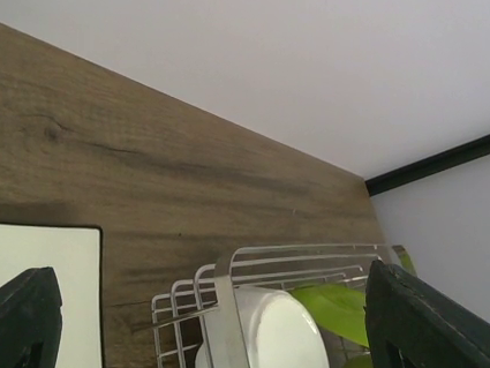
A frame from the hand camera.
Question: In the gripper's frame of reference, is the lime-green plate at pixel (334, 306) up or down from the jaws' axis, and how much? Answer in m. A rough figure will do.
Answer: Shift 0.28 meters down.

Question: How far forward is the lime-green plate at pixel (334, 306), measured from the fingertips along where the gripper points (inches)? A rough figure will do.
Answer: Roughly 10 inches ahead of the tips.

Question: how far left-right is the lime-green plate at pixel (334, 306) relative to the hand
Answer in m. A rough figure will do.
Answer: About 0.13 meters right, I think.

